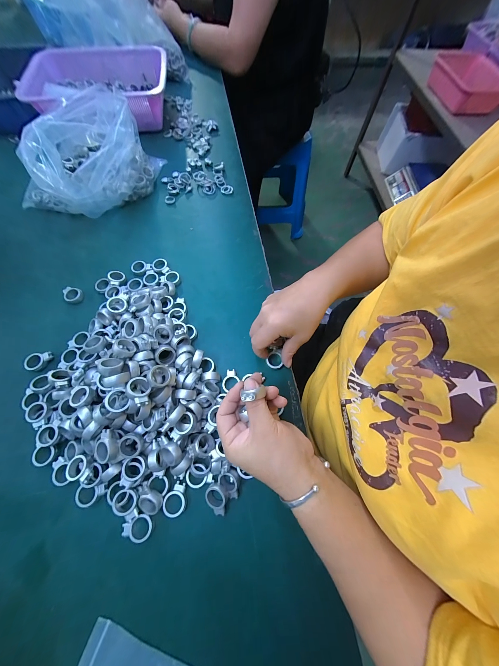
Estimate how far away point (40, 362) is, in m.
0.314
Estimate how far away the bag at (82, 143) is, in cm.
39.6
